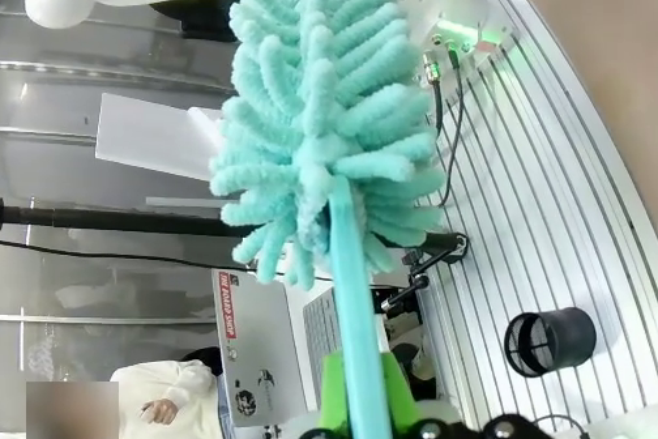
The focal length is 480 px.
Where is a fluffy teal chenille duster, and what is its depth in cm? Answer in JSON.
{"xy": [330, 105], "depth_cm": 14.0}
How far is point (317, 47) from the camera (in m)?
0.145
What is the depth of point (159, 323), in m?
2.676
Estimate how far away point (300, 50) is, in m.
0.152
